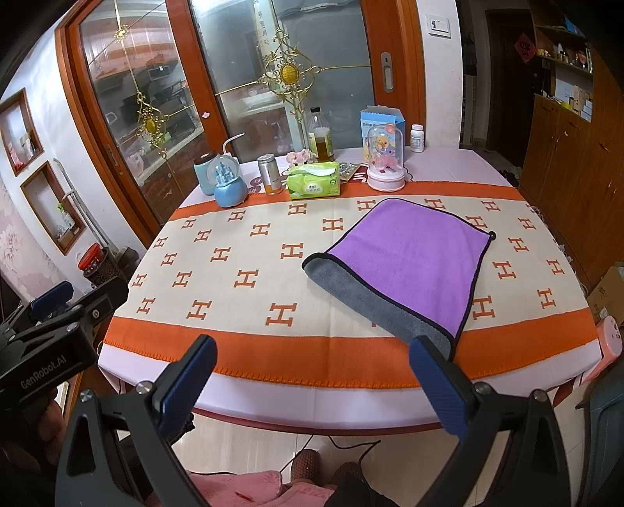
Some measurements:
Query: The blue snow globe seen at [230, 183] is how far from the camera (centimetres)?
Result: 63.1 centimetres
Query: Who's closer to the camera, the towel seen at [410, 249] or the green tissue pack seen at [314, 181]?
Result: The towel
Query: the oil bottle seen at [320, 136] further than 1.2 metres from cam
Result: No
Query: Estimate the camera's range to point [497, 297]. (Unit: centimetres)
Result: 33.7 centimetres
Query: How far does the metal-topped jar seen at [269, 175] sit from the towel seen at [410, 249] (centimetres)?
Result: 43.6 centimetres
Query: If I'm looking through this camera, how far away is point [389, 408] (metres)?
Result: 0.271 metres
